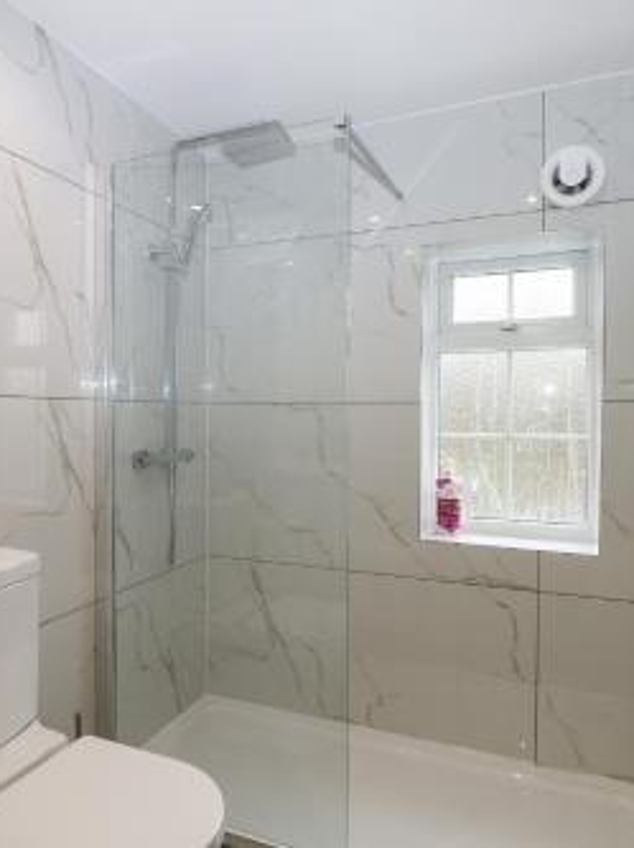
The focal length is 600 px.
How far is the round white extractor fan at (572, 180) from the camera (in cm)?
192.7
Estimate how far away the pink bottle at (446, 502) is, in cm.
219.9
